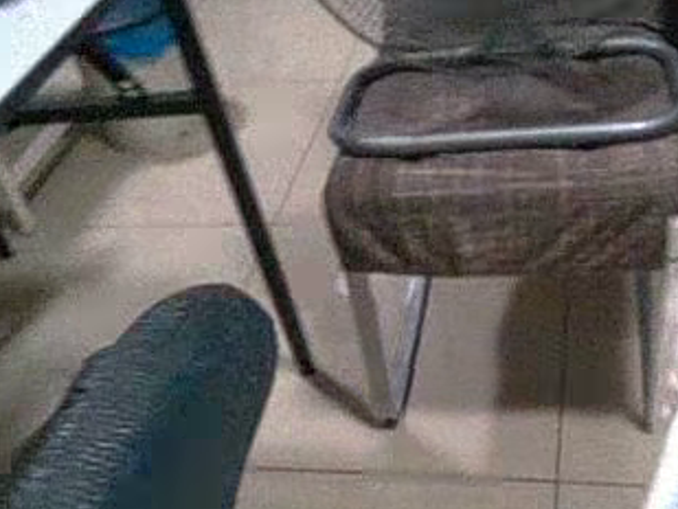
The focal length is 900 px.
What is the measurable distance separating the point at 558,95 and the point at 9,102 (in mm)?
655

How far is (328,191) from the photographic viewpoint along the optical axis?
3.407 feet

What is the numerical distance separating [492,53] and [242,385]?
1107 mm

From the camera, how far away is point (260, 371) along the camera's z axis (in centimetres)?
9.9

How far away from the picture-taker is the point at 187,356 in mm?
83

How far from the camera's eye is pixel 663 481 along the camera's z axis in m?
0.144

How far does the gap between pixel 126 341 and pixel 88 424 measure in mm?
16

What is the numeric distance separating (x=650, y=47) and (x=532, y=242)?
32.3 cm

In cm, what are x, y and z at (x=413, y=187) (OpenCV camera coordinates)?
(8.3, -7.5, 99.7)

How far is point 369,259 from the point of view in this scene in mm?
1071

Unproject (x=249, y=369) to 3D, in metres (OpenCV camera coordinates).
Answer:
(-0.009, 0.012, 0.094)

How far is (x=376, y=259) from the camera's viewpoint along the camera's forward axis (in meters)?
1.069

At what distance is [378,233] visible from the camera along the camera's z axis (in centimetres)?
103.9

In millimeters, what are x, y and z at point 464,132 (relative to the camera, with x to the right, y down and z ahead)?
(144, -140, 1019)

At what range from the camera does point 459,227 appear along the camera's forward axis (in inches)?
39.91

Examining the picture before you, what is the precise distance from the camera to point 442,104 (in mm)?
1101
